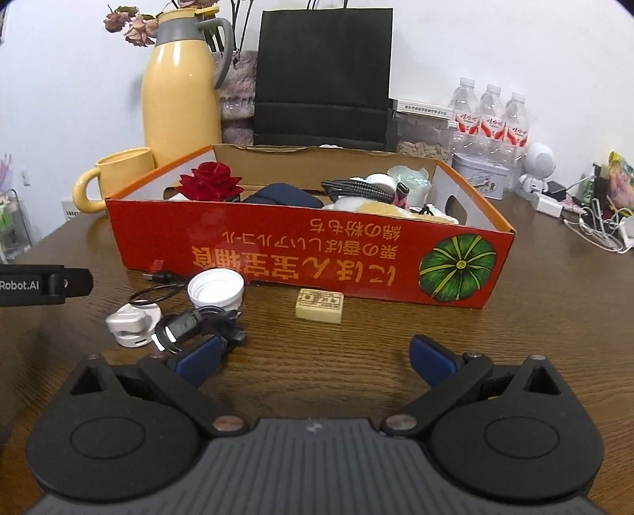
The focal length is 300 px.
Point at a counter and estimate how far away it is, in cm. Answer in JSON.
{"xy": [356, 349], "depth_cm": 18.1}
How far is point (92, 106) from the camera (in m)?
0.653
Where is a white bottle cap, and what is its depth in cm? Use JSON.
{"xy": [216, 288], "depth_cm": 20.2}
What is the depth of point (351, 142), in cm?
50.7
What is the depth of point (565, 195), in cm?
50.1
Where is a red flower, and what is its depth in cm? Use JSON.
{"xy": [209, 182], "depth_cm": 23.6}
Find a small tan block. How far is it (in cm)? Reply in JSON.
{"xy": [319, 305], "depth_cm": 19.8}
